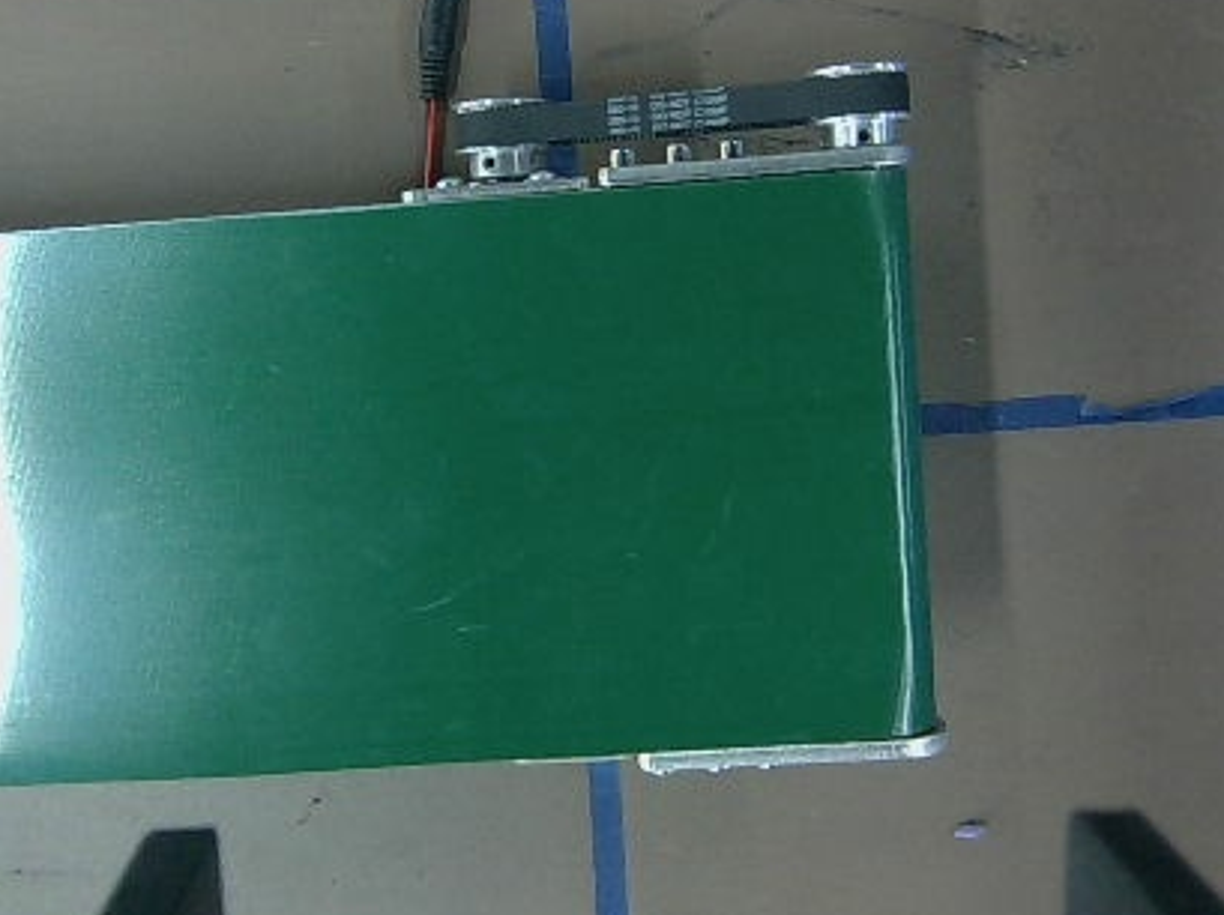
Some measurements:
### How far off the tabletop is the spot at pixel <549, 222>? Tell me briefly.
Its height is 0.065 m.

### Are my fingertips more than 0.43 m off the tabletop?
no

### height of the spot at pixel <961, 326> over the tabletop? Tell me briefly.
Its height is 0.000 m.

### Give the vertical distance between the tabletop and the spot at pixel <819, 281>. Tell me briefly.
Its height is 0.064 m.

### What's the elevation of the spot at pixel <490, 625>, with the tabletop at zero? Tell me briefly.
Its height is 0.067 m.

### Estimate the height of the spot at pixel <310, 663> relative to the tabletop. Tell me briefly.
Its height is 0.067 m.

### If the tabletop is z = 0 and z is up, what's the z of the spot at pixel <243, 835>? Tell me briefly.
It's 0.000 m up.

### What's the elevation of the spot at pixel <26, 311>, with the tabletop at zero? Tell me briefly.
It's 0.064 m up.

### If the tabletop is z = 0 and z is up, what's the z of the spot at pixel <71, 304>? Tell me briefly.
Its height is 0.064 m.

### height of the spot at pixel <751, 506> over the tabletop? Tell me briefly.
It's 0.065 m up.

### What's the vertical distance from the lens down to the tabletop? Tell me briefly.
The camera is at 0.427 m.

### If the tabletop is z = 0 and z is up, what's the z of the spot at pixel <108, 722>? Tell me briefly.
Its height is 0.068 m.

